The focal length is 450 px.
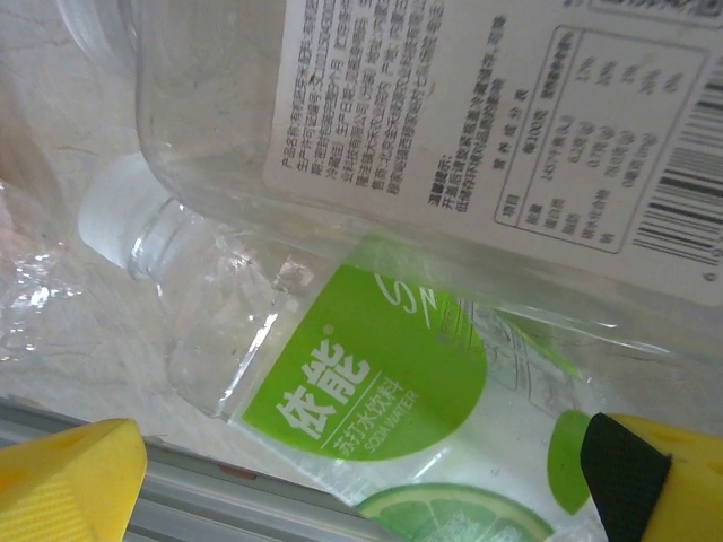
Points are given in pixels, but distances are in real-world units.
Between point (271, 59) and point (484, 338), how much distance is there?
71 mm

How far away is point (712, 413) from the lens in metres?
0.133

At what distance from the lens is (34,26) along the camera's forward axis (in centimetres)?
14.5

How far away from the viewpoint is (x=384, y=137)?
0.260 feet

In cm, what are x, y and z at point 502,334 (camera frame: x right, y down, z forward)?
(3.3, 1.4, 10.1)

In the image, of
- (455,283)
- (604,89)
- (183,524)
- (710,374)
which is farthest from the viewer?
(183,524)

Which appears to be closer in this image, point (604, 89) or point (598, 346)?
point (604, 89)

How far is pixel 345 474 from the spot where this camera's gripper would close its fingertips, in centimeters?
1.5

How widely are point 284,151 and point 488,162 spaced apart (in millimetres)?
38

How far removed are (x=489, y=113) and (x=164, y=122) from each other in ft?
0.210

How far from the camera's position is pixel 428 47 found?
7.2cm

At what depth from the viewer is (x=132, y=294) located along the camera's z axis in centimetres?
17.5

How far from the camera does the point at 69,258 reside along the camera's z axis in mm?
175

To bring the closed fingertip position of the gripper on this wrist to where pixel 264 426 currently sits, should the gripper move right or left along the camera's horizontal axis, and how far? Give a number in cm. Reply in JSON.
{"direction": "left", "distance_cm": 2.3}

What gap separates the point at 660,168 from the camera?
0.226 feet

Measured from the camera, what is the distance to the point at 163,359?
7.27 inches

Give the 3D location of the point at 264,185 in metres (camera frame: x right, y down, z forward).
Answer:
(-0.018, -0.018, 0.090)

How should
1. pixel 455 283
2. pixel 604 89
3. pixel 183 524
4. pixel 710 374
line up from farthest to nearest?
pixel 183 524 > pixel 710 374 > pixel 455 283 > pixel 604 89

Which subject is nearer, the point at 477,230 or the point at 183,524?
the point at 477,230

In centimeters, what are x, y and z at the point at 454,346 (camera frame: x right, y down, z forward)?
(2.1, 1.6, 9.5)

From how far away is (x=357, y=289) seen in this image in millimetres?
97

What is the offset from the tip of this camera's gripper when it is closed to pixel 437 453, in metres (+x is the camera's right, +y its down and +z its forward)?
(0.016, 0.004, 0.002)

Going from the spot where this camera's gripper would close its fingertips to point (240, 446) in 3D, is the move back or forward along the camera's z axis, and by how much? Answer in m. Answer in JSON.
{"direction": "forward", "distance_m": 0.098}

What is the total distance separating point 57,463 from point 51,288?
5.54 inches

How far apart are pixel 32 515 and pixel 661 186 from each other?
107 mm

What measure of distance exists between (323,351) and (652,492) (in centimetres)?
6.3
